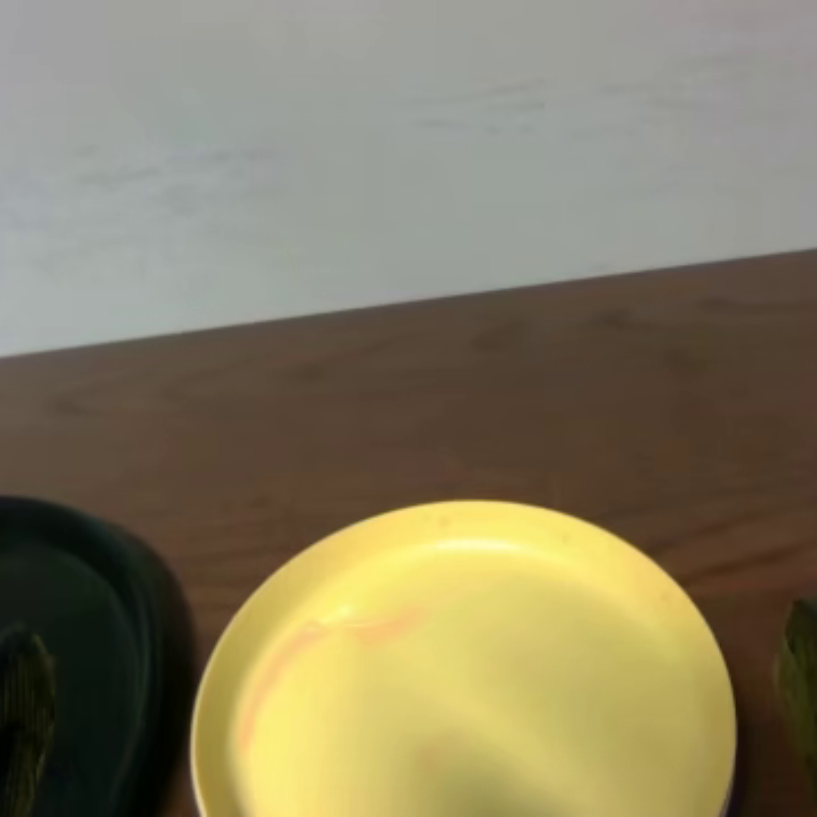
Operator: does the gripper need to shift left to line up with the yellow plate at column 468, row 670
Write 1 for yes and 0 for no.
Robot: 0
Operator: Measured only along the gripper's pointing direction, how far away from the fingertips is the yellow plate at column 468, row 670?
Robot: That'd be 149 millimeters.
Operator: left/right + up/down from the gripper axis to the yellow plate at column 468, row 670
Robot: You'd move 29 millimeters right and 144 millimeters down.
